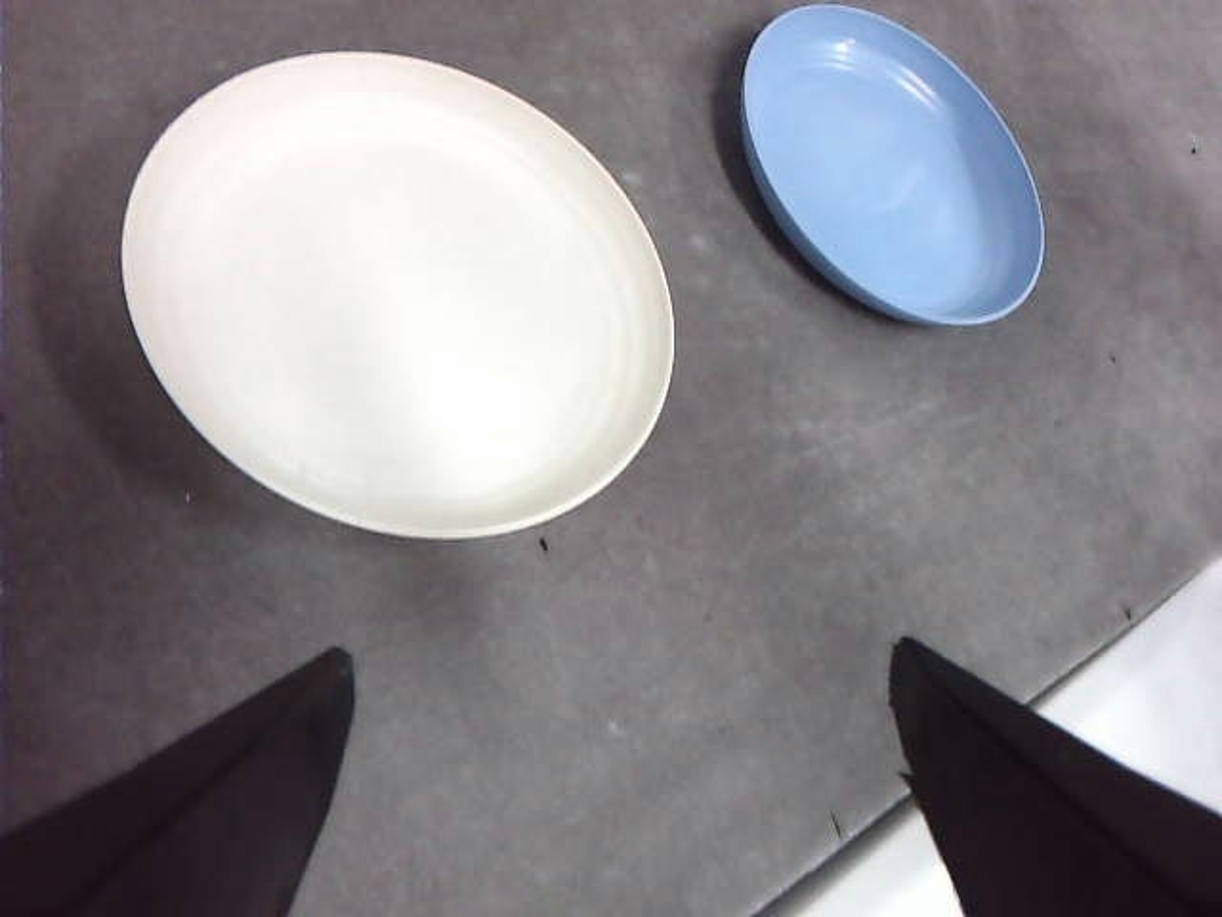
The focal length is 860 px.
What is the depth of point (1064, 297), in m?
0.53
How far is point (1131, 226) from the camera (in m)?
0.59
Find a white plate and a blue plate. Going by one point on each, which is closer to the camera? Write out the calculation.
White plate: at (401, 304), depth ~ 34.2 cm
Blue plate: at (888, 167), depth ~ 49.9 cm
Comparison: 34.2 < 49.9
Answer: white plate
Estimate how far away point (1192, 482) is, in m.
0.52
